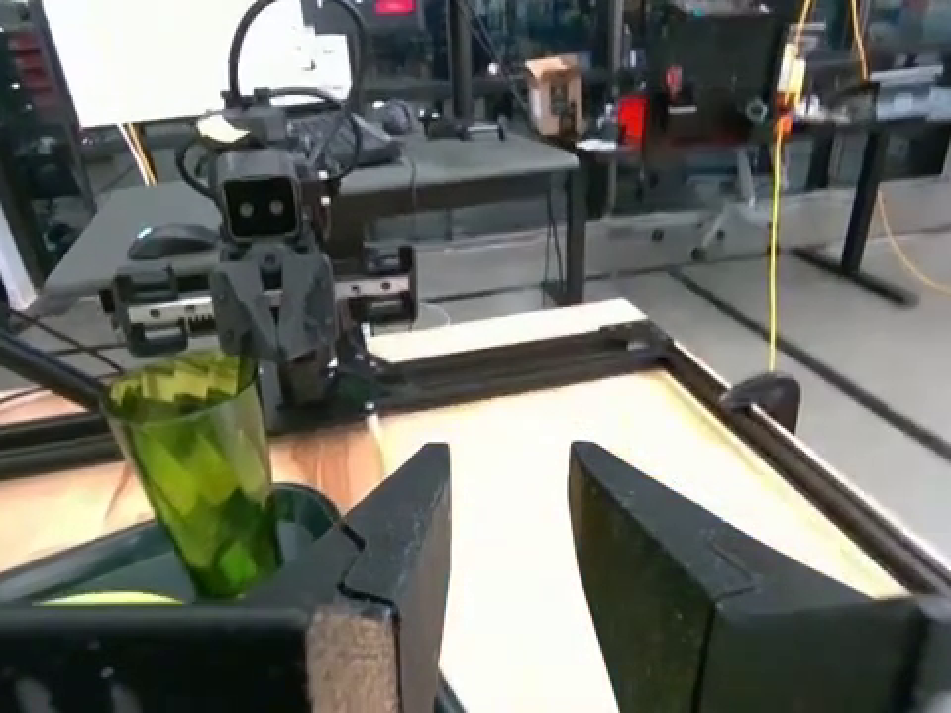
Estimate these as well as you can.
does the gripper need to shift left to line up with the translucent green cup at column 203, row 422 Yes.
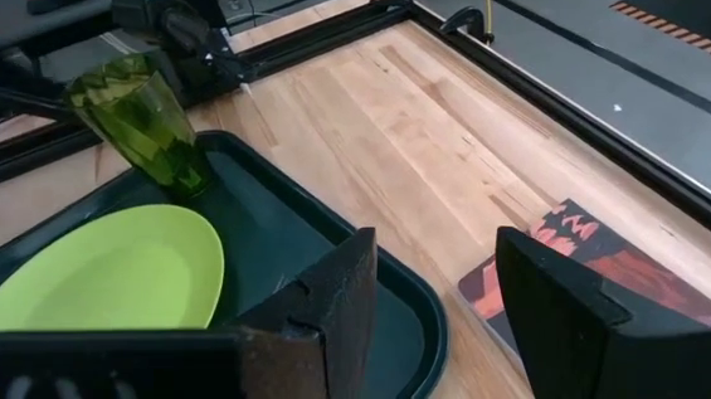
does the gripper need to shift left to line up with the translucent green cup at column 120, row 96 Yes.
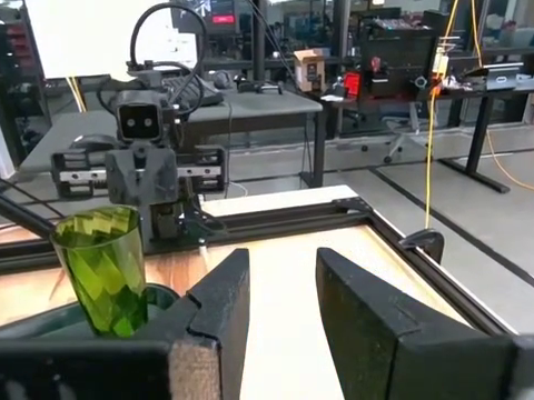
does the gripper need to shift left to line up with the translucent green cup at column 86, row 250 Yes.
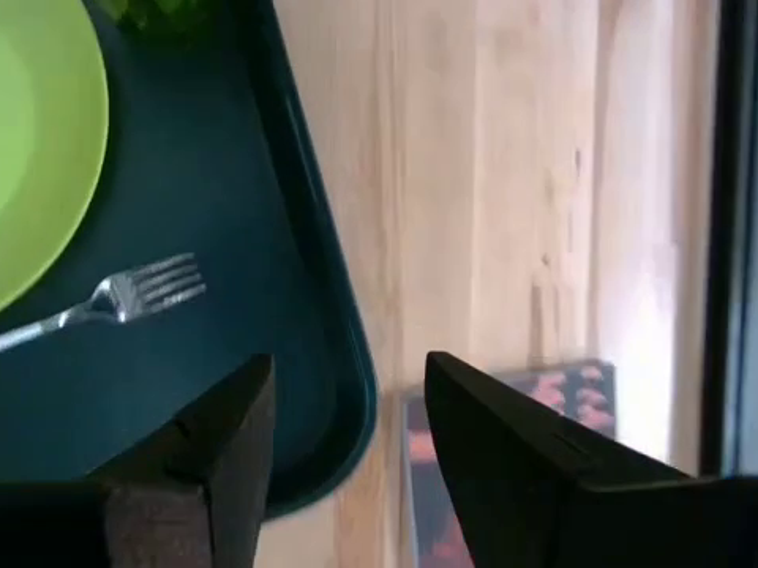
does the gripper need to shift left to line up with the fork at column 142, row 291 Yes.
